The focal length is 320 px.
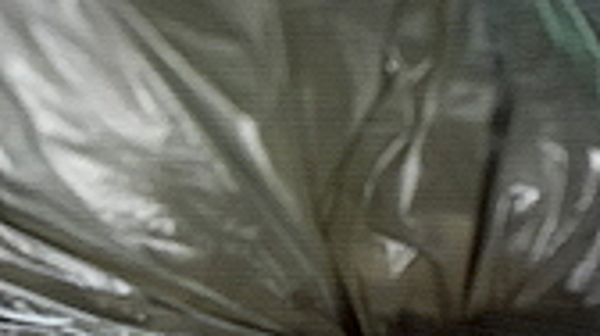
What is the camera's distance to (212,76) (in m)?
0.129

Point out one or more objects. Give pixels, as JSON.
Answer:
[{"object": "trash bag", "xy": [222, 169]}]
